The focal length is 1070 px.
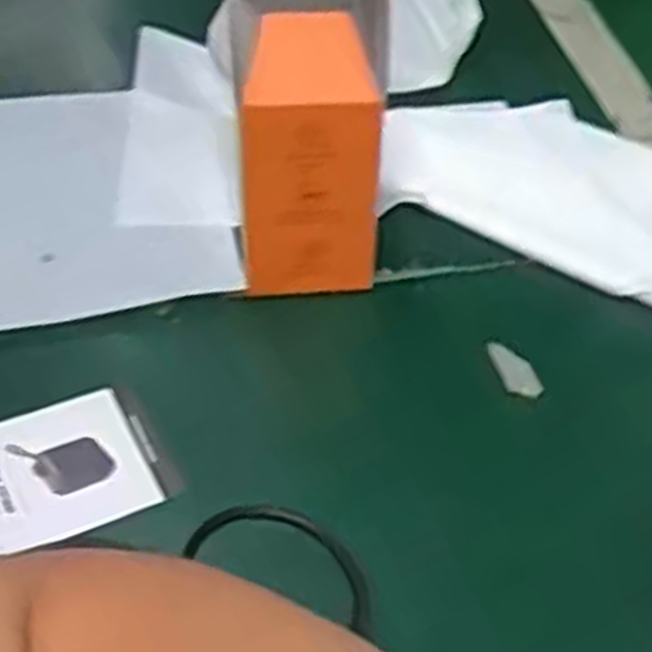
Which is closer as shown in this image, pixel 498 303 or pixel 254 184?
pixel 254 184

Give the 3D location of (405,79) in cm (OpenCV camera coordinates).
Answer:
(4.8, -14.8, 65.3)

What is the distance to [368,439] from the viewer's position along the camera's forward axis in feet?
1.844

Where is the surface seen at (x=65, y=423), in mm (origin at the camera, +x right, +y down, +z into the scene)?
(-115, 44, 477)

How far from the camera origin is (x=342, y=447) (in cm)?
56.3

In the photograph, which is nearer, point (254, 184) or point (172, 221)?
point (254, 184)

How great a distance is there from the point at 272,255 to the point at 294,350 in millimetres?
53

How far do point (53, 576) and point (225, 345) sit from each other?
0.235m

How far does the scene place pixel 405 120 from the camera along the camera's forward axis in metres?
0.639

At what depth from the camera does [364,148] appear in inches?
18.77

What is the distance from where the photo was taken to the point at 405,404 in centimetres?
55.9

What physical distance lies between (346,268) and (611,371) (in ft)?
0.484

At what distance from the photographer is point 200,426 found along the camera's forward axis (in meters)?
0.553

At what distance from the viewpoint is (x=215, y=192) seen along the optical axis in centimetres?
59.6

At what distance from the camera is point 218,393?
54.8 cm

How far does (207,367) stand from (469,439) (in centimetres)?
14.2

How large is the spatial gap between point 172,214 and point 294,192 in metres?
0.114

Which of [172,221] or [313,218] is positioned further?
[172,221]

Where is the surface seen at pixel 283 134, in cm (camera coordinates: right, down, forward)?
(-1.8, -8.3, 47.2)

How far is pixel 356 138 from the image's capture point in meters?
0.472

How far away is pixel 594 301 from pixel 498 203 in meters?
0.080
